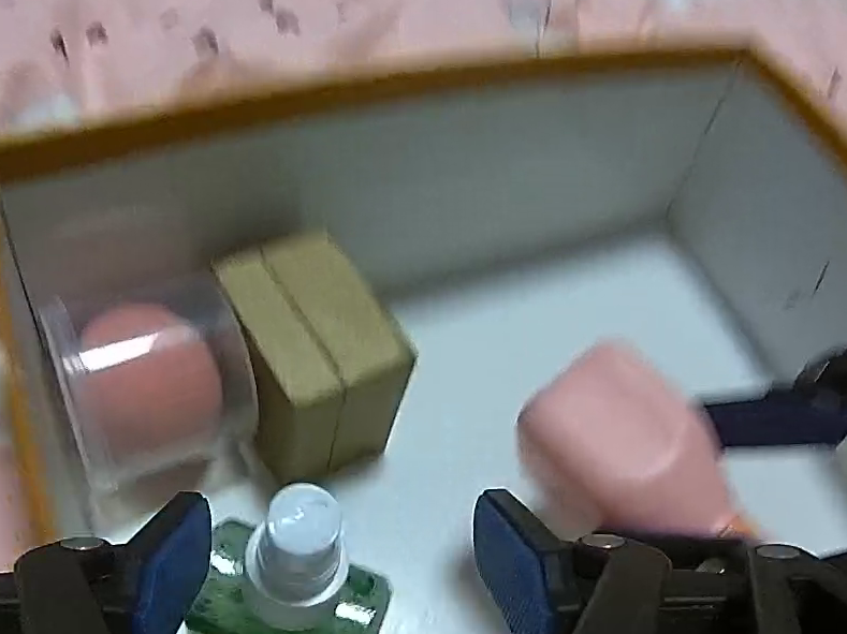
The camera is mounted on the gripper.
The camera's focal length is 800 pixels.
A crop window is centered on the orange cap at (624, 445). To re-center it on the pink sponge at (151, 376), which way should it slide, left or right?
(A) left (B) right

A

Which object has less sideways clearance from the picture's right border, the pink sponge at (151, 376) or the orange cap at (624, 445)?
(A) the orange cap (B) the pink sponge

A

